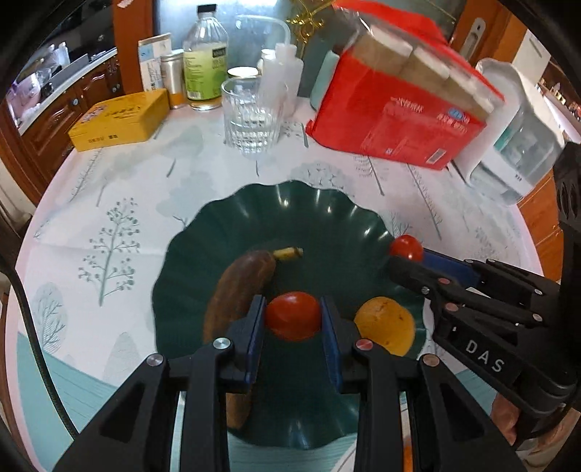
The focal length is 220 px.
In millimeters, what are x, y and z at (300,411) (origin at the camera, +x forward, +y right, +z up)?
(143, 9, -133)

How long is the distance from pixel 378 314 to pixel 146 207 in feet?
0.836

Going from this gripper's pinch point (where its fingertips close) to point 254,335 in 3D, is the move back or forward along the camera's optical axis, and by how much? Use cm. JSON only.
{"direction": "back", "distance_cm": 4.0}

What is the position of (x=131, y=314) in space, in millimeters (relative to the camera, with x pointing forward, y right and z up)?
(162, -146, -63)

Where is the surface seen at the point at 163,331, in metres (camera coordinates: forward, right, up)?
(0.143, -0.096, -0.065)

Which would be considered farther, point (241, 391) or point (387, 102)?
point (387, 102)

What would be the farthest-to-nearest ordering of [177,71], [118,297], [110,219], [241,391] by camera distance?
[177,71]
[110,219]
[118,297]
[241,391]

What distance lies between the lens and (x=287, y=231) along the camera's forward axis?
21.9 centimetres

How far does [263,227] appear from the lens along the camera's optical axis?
215mm

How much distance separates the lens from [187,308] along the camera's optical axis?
0.164 metres

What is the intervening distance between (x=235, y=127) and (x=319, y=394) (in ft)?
0.989

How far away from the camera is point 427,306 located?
21.5cm

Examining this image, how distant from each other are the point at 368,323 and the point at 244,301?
92 millimetres

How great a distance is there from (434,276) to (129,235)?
272 mm

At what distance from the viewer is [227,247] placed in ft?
0.653

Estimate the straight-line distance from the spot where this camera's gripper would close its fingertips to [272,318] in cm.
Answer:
1.7

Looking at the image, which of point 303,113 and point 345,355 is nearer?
point 345,355

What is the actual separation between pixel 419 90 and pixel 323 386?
0.333 meters

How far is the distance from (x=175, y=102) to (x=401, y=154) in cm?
40.4

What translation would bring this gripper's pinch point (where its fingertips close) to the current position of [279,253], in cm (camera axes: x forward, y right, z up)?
(6.0, -0.8, 2.9)

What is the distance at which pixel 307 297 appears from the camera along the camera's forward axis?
0.119 meters

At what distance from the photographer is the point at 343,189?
0.272m

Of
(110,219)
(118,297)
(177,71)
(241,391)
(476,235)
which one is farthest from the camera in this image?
(476,235)

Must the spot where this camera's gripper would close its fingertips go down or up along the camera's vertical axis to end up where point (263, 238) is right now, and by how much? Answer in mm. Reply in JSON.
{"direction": "up", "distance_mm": 42}

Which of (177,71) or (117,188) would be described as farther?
(177,71)

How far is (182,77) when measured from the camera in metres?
0.268

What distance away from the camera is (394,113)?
228 mm
